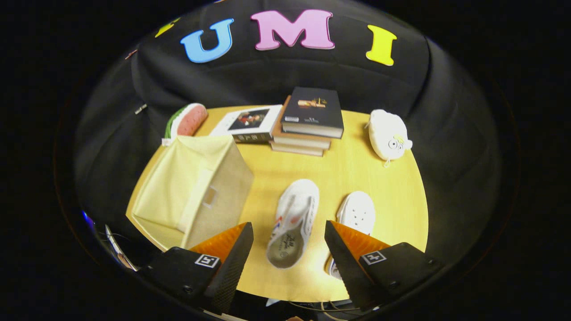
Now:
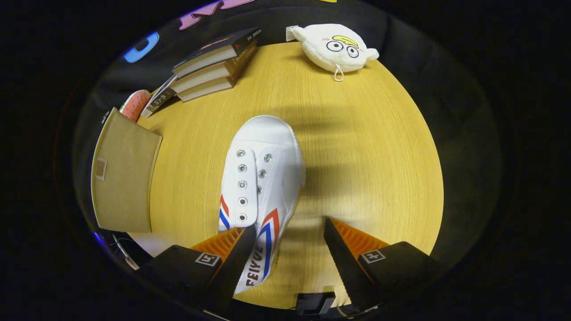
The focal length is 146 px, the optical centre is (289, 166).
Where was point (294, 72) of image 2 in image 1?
[360, 153]
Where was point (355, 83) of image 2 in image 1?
[393, 168]
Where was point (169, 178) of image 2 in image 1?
[265, 214]
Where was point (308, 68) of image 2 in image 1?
[368, 151]
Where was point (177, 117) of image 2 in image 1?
[266, 162]
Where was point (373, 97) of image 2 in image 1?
[401, 179]
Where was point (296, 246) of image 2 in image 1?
hidden
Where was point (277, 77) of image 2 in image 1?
[352, 156]
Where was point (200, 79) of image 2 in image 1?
[303, 142]
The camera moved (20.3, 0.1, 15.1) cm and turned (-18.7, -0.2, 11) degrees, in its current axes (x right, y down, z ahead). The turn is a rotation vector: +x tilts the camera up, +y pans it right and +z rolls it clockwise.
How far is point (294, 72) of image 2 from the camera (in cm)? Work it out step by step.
In image 1: (360, 153)
Lens distortion: too large to triangulate
Depth ≈ 24.8 cm
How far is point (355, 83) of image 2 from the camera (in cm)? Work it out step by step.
In image 1: (393, 168)
Lens distortion: too large to triangulate
Depth ≈ 21.6 cm
